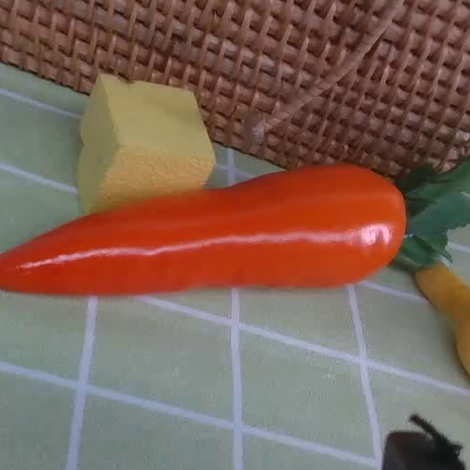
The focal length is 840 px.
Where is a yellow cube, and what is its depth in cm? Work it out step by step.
Location: (146, 157)
Edges: (83, 146), (201, 119)
Span in pixels = sqrt((201 - 83)^2 + (146 - 119)^2) = 121 px
True span ≈ 4.0 cm
Depth = focal length * true span / span in pixels = 840 * 4.0 / 121 = 27.8 cm
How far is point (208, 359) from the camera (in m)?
0.262
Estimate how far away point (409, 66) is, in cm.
29.2
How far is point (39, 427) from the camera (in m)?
0.220
